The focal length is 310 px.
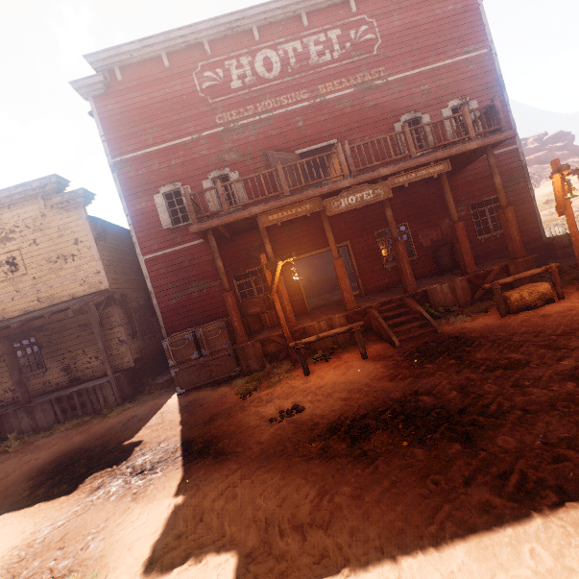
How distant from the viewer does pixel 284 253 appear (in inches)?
489

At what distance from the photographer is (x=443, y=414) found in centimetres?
430

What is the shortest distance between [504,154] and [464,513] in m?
14.5

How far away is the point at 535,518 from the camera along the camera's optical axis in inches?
96.6

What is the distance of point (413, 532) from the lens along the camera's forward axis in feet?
8.63

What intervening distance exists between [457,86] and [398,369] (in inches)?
490

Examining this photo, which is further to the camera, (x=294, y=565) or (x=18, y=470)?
(x=18, y=470)

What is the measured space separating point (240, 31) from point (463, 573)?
16.2 metres

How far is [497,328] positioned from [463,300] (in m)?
2.78

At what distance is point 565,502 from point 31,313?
14.3 meters

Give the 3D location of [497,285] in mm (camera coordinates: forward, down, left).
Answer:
(7744, -85, -5175)

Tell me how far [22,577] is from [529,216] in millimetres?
17187

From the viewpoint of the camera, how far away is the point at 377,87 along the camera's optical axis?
494 inches

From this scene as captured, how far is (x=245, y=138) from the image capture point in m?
12.4

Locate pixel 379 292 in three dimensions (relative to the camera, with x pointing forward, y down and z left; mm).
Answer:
(12129, 128, -3530)

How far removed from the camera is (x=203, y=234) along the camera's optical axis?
984 cm

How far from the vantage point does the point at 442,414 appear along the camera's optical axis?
4312 mm

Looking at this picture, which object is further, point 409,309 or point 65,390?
point 65,390

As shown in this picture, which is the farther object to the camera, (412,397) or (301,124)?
(301,124)

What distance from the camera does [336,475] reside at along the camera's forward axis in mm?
3649

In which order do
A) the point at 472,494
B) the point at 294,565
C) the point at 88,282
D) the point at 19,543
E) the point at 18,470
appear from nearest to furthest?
the point at 294,565 < the point at 472,494 < the point at 19,543 < the point at 18,470 < the point at 88,282

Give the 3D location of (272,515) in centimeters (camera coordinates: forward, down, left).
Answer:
(330, 246, 19)

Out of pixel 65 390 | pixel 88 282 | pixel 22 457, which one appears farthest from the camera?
pixel 88 282
